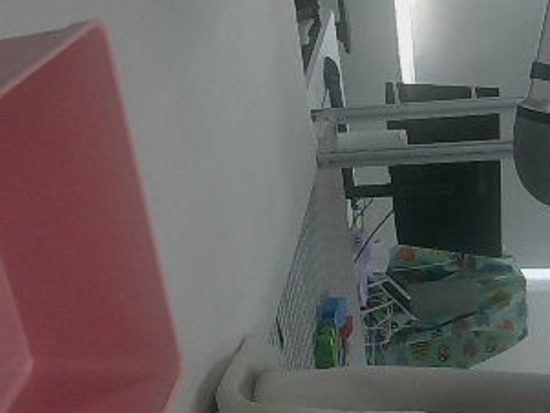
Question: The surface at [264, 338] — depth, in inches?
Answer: 47.3 in

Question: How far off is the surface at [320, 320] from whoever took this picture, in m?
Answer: 1.643 m

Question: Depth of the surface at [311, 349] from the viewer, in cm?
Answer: 156.4 cm

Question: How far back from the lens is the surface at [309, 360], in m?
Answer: 1.537 m

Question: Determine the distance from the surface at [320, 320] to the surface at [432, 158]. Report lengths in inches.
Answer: 15.0 in

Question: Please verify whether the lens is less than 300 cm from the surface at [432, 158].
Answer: yes

